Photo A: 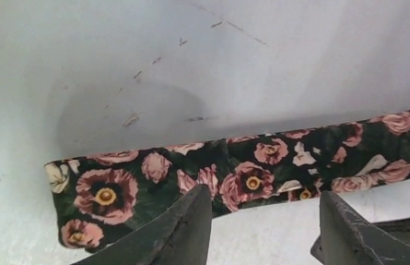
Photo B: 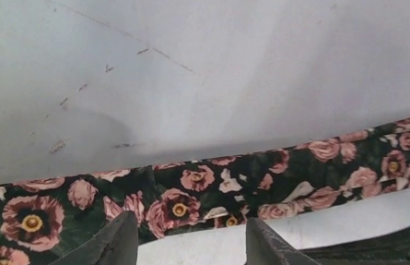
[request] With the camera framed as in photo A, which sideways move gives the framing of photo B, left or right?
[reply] right
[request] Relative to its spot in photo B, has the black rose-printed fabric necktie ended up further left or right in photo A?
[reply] right
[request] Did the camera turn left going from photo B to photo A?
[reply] yes
